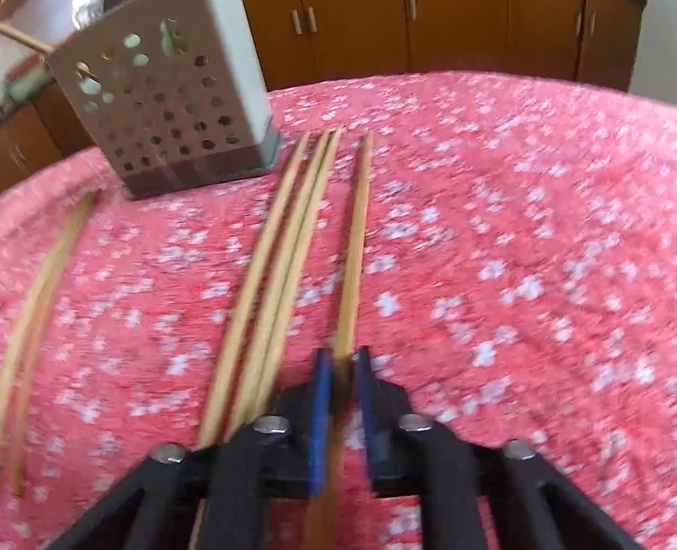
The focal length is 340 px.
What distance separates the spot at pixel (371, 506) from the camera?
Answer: 0.10 meters
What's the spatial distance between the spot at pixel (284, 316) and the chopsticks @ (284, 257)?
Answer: 0.03 meters
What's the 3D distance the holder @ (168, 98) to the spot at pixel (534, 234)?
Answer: 0.22 meters
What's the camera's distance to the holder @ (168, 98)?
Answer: 0.17 meters
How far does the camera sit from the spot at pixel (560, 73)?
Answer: 1.05 meters
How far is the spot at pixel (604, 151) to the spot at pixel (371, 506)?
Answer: 0.28 meters
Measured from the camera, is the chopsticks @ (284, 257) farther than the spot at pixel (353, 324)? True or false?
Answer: true
